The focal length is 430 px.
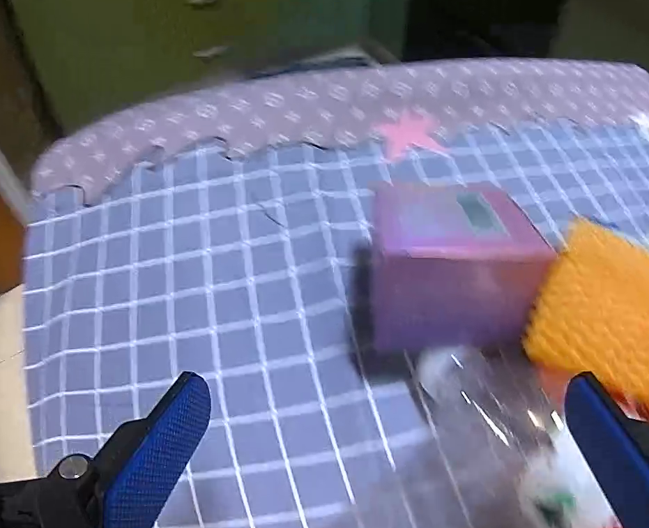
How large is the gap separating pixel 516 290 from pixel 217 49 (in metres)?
1.53

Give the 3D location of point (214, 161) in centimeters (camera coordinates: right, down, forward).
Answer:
(-8.1, -7.3, 29.9)

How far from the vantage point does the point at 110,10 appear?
1.08 metres

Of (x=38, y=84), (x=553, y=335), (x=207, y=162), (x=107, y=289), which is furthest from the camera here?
(x=38, y=84)

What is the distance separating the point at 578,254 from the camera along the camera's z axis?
15.6cm

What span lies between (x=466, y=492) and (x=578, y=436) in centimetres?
11.7

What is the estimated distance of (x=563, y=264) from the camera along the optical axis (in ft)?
0.51

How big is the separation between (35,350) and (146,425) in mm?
212

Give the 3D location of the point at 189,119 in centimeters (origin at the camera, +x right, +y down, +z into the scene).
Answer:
(-10.7, -11.0, 31.0)

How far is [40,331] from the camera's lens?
241 millimetres

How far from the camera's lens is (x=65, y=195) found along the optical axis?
0.949 ft

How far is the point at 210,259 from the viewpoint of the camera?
26.4cm

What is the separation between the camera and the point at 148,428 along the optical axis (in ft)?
0.28

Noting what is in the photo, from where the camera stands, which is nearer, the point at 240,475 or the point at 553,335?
the point at 553,335

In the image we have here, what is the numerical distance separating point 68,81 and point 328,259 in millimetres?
1452

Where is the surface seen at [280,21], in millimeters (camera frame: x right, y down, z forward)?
(-189, -890, 1408)

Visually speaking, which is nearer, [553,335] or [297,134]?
[553,335]

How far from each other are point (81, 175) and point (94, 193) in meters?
0.02

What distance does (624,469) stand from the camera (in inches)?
2.56

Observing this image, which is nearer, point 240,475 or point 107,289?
point 240,475

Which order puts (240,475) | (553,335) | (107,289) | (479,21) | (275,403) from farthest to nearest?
1. (479,21)
2. (107,289)
3. (275,403)
4. (240,475)
5. (553,335)

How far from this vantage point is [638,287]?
143 mm

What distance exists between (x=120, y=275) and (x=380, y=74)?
0.825 ft
